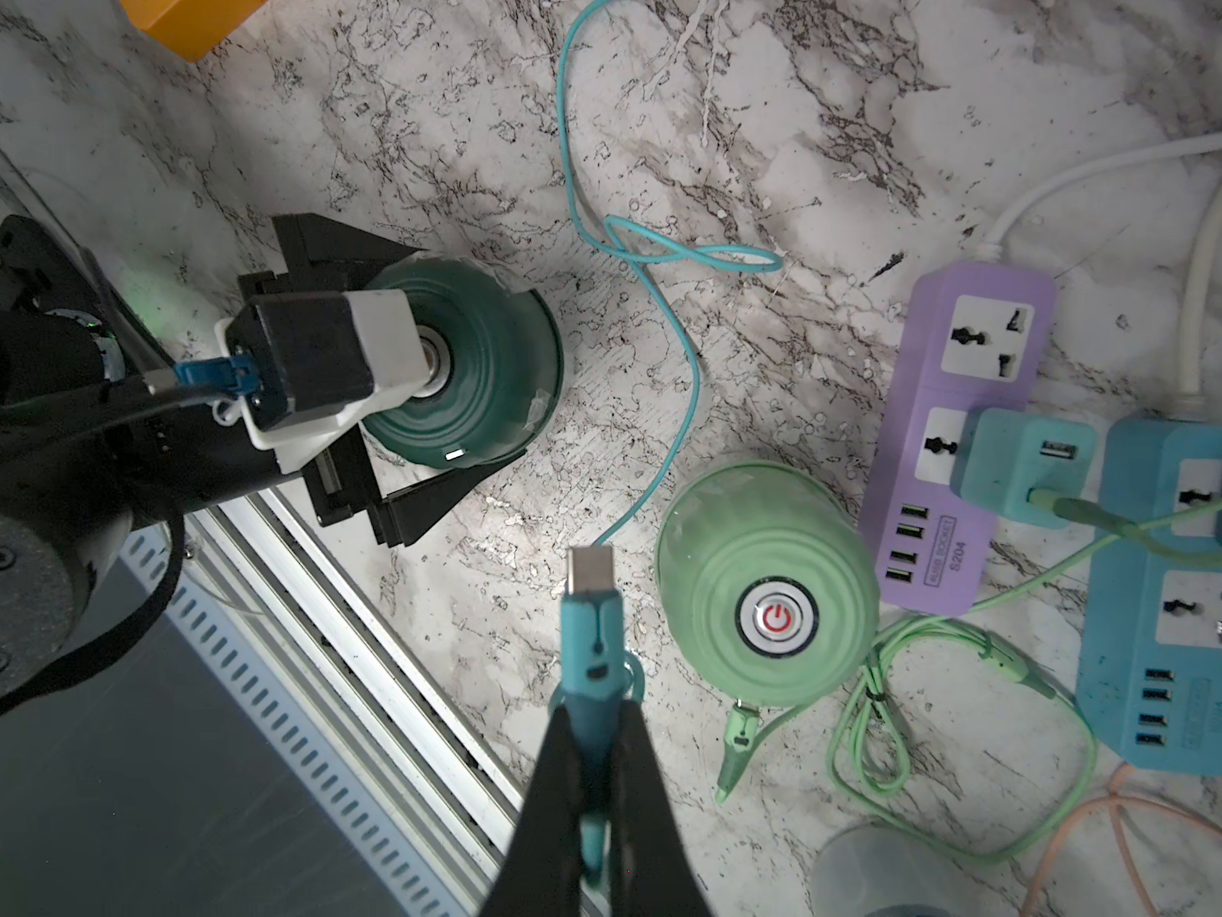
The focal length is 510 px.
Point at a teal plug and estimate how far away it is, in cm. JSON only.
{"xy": [592, 612], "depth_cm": 7.8}
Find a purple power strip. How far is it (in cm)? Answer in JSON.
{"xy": [960, 444], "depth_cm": 24.7}
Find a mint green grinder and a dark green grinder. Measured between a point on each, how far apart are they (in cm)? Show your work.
Mint green grinder: at (765, 587), depth ≈ 18.7 cm
Dark green grinder: at (471, 373), depth ≈ 19.4 cm
Gap in the image plane ≈ 13.2 cm
Depth gap = 19.4 - 18.7 = 0.7 cm
Total distance = sqrt(gap in the image plane^2 + depth gap^2) = sqrt(13.2^2 + 0.7^2) = 13.2 cm
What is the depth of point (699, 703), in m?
0.315
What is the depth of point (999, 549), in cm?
27.9
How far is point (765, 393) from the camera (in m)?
0.288
